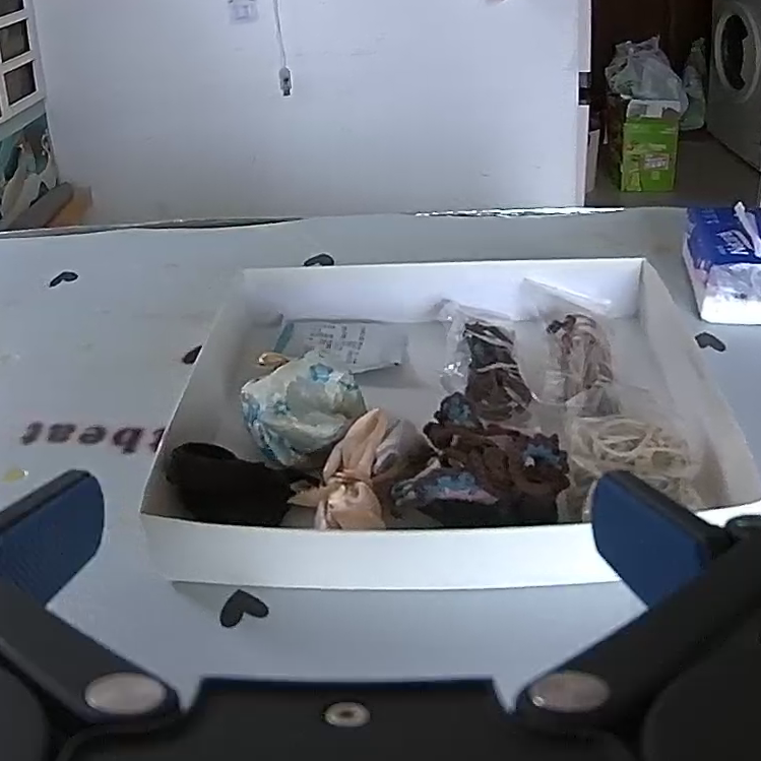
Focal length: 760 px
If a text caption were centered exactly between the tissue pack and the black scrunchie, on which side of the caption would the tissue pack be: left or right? right
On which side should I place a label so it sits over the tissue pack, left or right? right
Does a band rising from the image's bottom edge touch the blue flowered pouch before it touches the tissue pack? yes
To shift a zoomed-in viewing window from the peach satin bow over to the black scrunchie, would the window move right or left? left
